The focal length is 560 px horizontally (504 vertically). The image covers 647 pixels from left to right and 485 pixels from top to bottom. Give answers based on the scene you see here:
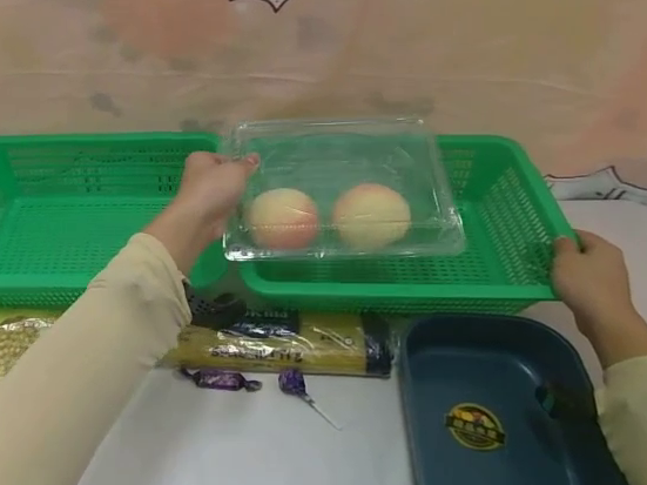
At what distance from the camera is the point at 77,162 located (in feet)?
2.369

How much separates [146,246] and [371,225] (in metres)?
0.232

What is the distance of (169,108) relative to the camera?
67.6 centimetres

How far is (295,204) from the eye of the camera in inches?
22.38

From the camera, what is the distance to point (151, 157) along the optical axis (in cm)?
73.5

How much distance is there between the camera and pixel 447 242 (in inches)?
22.34

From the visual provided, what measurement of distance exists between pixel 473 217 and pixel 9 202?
629 mm

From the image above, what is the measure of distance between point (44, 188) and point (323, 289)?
1.378ft

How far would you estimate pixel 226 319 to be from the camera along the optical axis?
1.507 feet

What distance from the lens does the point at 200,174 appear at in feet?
1.622

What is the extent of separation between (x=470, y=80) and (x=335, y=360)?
385 mm

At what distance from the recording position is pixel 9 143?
66.9 centimetres

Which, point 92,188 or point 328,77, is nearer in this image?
point 328,77

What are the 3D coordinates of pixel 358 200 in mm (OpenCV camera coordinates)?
(33, -45, 561)

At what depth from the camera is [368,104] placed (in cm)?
70.7

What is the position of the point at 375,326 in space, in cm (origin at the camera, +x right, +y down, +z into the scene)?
(5.3, 10.0, 65.2)

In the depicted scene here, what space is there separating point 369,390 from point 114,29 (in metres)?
0.503

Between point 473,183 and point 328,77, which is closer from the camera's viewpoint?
point 328,77

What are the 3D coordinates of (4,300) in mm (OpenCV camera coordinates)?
(-363, 76, 598)

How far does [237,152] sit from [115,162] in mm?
251
